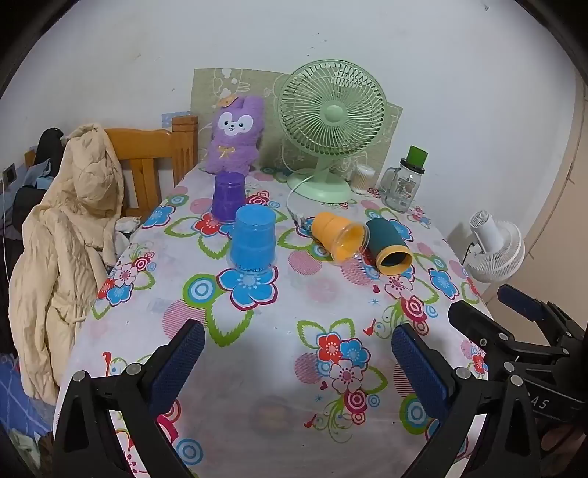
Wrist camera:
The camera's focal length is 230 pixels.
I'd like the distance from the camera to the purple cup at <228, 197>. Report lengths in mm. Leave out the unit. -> 359
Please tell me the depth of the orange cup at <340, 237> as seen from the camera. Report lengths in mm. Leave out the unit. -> 332
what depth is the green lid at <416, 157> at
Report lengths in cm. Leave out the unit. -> 48.6
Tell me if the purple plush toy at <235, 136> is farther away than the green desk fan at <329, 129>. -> yep
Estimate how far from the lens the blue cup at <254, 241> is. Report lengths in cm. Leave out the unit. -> 28.6
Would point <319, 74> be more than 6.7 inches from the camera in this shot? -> yep
